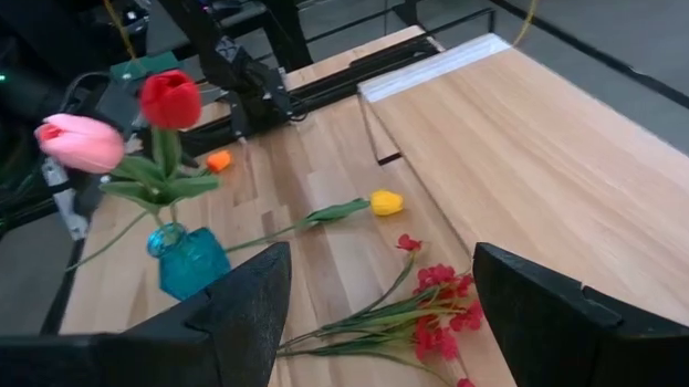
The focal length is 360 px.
Would the spot at (476, 84) be farther from the viewpoint than the spot at (209, 56)? Answer yes or no. No
Along the viewing direction, how far away is the spot at (375, 327)? Answer in a sentence. From the viewpoint of this photo, the spot at (375, 327) is 39.2 cm away.
Estimate how far from the lens the spot at (184, 49) is. Answer in a sentence. The camera sees the spot at (184, 49) at a depth of 105.1 cm.
How far into the scene is the spot at (515, 330), counting from the camera? Answer in a sentence. From the viewpoint of this photo, the spot at (515, 330) is 8.3 cm away.
Identify the one closer to the camera: the spot at (366, 264) or the spot at (244, 158). Answer in a sentence. Between the spot at (366, 264) and the spot at (244, 158), the lens is nearest to the spot at (366, 264).
Distance between the spot at (184, 49) and the spot at (375, 327) please
Answer in a sentence. Taking depth into account, the spot at (184, 49) and the spot at (375, 327) are 100.4 cm apart.
